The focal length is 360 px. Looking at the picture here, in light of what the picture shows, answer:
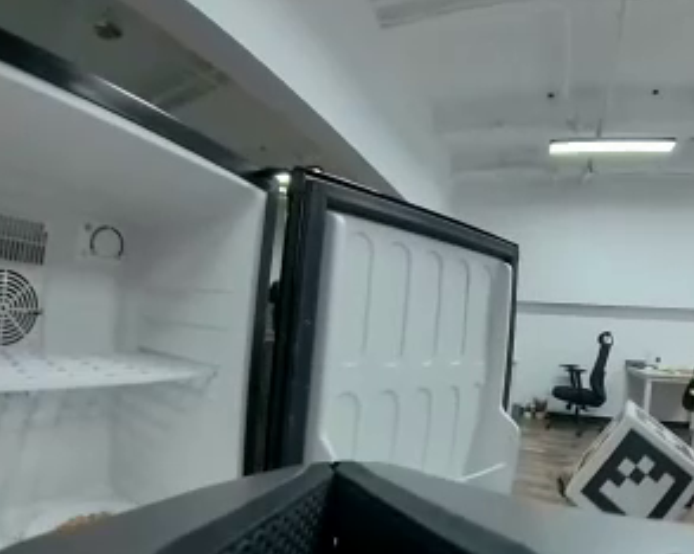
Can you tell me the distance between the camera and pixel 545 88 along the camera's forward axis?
3032 millimetres

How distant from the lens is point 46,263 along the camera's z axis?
33.3 cm

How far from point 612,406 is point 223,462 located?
15.860ft

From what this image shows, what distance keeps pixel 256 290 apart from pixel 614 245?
4784mm

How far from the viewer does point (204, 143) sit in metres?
0.295

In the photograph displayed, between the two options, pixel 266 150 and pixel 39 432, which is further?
pixel 266 150

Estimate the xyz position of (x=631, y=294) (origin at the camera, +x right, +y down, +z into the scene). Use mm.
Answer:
(3390, 184, 3653)

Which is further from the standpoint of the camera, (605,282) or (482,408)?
(605,282)

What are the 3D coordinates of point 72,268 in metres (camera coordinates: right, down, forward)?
(-0.326, -0.013, 0.362)

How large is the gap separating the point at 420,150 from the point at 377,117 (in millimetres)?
1006

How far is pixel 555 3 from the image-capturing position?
202.4 cm

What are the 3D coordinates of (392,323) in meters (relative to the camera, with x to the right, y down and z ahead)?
(0.054, 0.055, 0.420)

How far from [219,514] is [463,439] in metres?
0.508

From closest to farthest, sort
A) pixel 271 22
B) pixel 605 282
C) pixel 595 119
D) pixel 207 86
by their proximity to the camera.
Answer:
1. pixel 271 22
2. pixel 207 86
3. pixel 595 119
4. pixel 605 282

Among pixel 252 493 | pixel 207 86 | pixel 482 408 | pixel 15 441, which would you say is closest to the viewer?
pixel 252 493

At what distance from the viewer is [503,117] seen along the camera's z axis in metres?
3.580

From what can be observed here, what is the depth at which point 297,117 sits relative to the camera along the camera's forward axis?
6.086 feet

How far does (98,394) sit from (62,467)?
0.105m

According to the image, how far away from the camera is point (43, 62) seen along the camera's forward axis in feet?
0.542

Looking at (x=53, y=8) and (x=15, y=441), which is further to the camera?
(x=53, y=8)

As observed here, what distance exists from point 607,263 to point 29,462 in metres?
4.970

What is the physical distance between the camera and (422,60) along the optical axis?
2.923 metres

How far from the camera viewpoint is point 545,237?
414.7cm
